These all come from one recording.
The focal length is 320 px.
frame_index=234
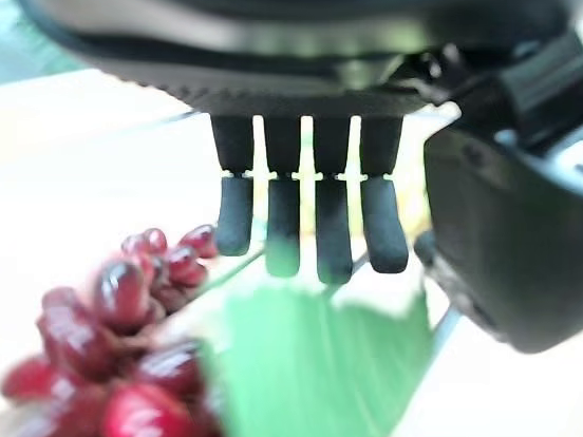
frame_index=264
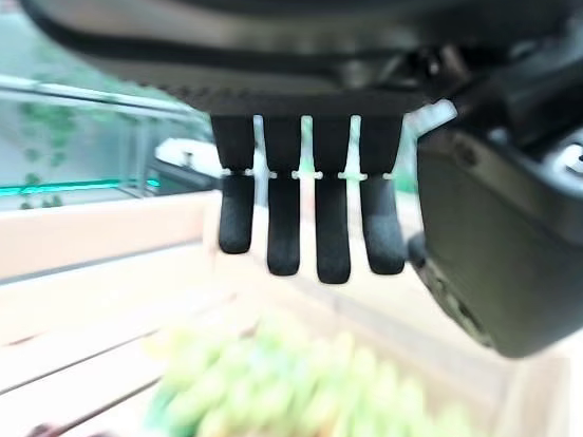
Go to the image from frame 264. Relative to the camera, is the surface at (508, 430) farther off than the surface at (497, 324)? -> yes
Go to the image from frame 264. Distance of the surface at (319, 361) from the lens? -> around 262 mm
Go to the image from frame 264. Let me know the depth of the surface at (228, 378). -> around 249 mm
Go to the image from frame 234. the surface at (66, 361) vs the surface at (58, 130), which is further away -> the surface at (58, 130)
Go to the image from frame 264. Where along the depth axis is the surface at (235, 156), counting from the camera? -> around 116 mm
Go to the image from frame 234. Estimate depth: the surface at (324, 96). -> around 70 mm
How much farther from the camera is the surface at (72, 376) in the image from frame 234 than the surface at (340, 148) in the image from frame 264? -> 39 mm
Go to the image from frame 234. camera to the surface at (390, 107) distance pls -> around 77 mm
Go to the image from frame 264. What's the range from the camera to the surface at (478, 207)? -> around 75 mm
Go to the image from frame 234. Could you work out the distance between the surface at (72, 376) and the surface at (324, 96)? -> around 163 mm
